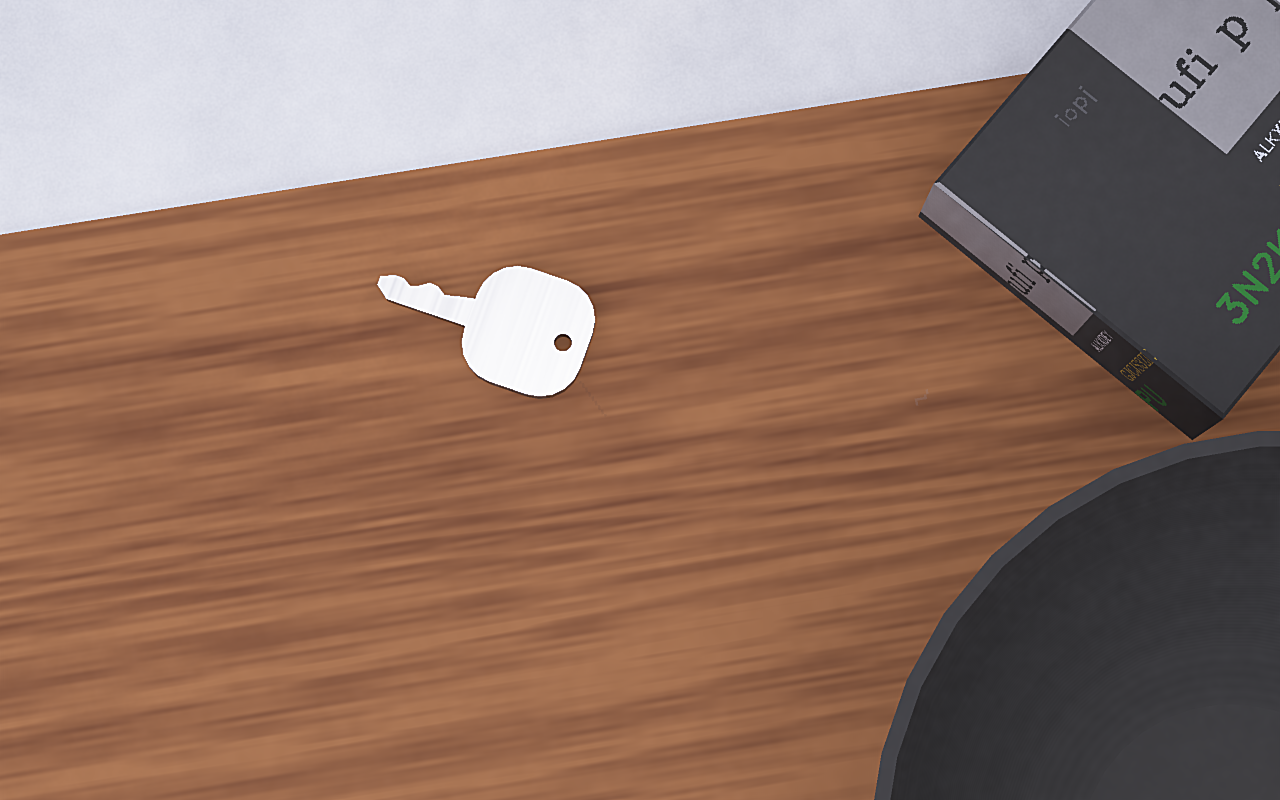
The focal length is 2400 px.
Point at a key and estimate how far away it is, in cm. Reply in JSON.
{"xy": [512, 327], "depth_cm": 52.1}
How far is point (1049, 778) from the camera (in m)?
0.502
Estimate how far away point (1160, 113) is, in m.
0.503
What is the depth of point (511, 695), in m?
0.511
